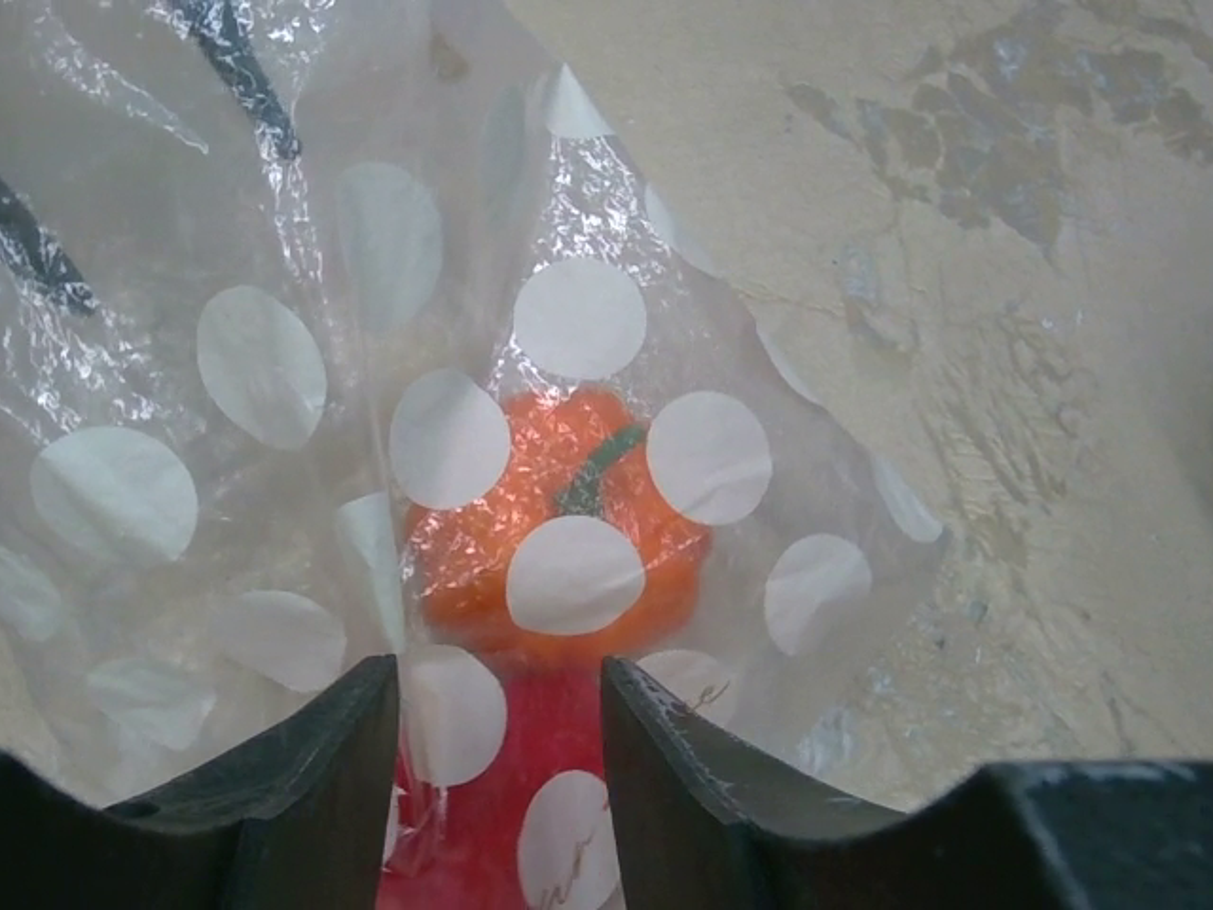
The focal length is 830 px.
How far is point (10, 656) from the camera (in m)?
0.245
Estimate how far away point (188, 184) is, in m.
0.164
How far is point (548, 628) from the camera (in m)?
0.158
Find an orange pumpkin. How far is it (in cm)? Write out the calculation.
Position in the image: (577, 463)
Edge pixels: (424, 617), (651, 479)
Size in the image = sqrt((651 - 424)^2 + (617 - 479)^2) = 266 px
True size ≈ 5.3 cm
Depth = focal length * true size / size in the image = 830 * 5.3 / 266 = 16.5 cm
